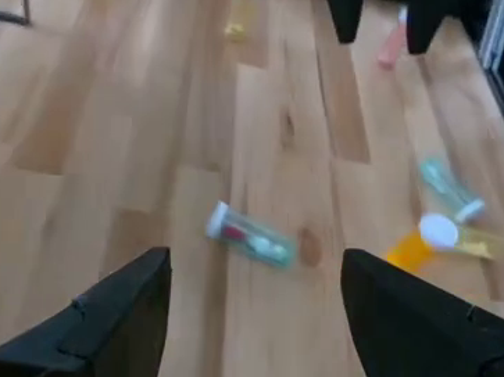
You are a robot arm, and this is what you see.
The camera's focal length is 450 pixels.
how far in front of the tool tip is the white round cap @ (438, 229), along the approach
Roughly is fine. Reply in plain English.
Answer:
7 inches more.
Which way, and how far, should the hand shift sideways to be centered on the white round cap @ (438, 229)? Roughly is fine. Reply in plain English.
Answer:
Best guess: 5 inches to the right.
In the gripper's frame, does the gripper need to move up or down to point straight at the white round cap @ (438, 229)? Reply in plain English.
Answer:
It's down.
